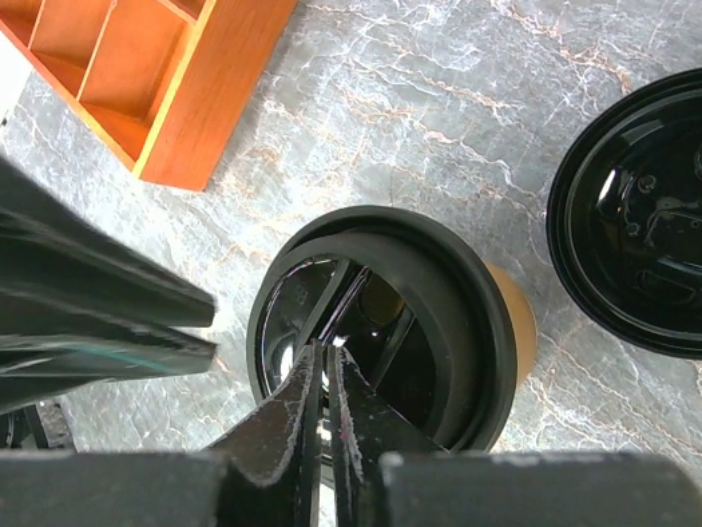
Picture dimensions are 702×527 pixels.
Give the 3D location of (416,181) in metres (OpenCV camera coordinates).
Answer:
(0.031, -0.039, 0.253)

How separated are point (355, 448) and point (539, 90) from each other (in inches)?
7.59

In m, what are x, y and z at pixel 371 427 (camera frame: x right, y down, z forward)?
(0.003, 0.028, 0.089)

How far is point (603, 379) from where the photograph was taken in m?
0.205

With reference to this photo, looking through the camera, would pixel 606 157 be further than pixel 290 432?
Yes

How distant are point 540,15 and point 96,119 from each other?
0.258 meters

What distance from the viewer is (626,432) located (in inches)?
7.87

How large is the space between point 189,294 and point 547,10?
0.192 meters

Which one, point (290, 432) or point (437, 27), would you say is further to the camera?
point (437, 27)

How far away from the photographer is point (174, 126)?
29.0 centimetres

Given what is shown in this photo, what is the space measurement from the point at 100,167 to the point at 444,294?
35.1cm

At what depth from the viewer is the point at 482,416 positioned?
137 mm

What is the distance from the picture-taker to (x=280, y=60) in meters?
0.303

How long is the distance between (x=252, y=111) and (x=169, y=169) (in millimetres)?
60

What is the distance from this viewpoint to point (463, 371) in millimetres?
132

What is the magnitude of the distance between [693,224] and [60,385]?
19.7 cm

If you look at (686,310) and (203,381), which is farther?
(203,381)

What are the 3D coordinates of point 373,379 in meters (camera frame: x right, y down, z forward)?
(0.005, 0.025, 0.114)

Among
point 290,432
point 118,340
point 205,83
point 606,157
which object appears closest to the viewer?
point 290,432

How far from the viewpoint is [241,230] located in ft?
1.033

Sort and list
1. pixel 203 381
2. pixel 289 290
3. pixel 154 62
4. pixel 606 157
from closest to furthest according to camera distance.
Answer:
pixel 289 290 < pixel 606 157 < pixel 203 381 < pixel 154 62

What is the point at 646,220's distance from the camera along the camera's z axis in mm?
186

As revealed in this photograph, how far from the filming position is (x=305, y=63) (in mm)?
293
